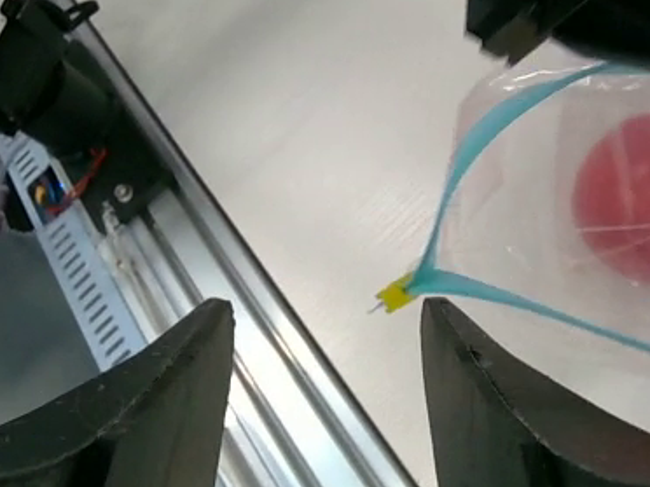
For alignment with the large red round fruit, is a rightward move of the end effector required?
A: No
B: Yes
B: Yes

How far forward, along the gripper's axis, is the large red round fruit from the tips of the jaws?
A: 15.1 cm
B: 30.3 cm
A: 15.1 cm

